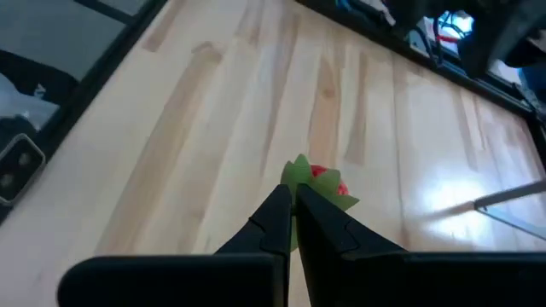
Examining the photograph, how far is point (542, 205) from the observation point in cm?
47.0

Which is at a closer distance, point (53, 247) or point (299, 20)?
point (53, 247)

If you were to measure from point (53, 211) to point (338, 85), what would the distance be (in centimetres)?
37.3

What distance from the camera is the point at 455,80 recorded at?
553mm

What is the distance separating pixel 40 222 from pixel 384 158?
38.2cm

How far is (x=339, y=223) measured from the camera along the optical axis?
7.2 centimetres

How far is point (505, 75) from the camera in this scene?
0.632 m

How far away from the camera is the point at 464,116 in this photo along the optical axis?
1.680 ft

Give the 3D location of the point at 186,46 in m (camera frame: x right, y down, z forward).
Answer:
(-0.107, -0.134, 0.350)

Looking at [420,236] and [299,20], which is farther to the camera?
[299,20]

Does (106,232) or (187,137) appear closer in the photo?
(106,232)

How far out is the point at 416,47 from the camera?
0.523 m

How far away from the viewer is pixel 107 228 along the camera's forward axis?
0.230 m

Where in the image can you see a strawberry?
(322,189)

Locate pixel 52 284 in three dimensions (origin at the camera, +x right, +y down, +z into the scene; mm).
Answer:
(-161, 97, 201)

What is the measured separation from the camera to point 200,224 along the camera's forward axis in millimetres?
259

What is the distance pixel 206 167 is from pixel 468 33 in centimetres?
25.2

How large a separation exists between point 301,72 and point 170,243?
28.9 cm
